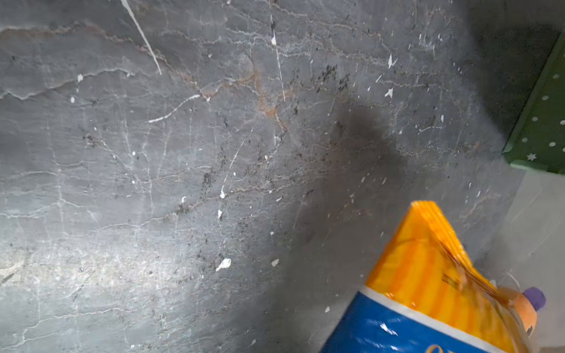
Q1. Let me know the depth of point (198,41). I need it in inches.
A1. 6.7 in

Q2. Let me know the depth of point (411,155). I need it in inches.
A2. 14.3 in

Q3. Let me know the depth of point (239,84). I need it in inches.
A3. 7.6 in

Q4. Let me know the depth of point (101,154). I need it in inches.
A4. 5.7 in

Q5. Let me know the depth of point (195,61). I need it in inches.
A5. 6.7 in

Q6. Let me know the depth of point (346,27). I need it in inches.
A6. 9.7 in

